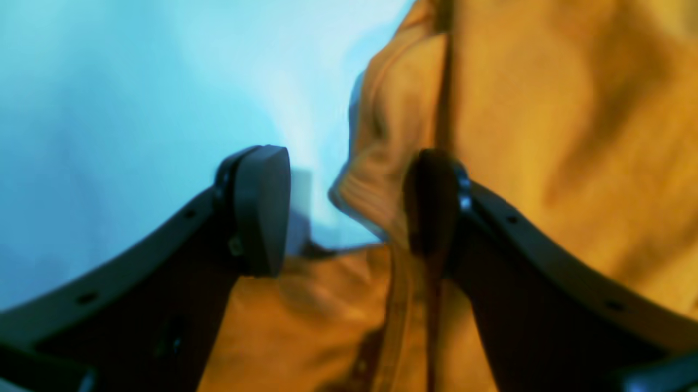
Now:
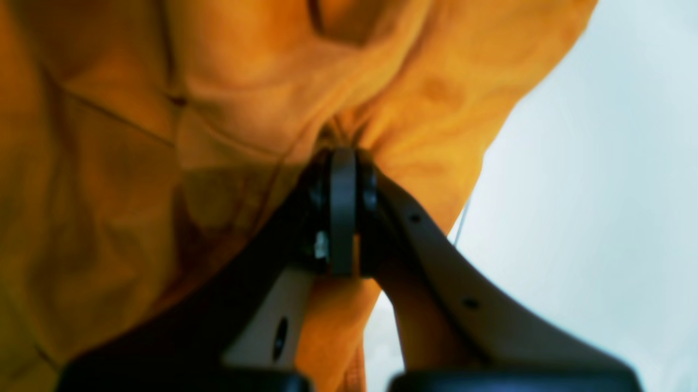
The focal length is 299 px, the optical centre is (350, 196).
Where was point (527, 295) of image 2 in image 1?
out of view
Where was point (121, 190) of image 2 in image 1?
out of view
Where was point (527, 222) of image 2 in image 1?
out of view
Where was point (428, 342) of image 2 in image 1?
on the gripper
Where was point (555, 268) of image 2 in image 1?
out of view
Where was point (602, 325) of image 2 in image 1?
out of view
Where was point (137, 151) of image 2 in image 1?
out of view
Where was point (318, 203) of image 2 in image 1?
on the gripper
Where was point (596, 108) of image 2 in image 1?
out of view
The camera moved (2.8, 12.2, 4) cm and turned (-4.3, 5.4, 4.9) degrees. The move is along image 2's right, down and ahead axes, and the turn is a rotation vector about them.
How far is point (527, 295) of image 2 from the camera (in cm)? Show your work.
Same point in image 1: out of view, so can't triangulate
Depth by eye ≈ 14.8 cm
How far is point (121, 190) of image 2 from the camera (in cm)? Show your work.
Same point in image 1: out of view, so can't triangulate
Depth by eye ≈ 9.7 cm
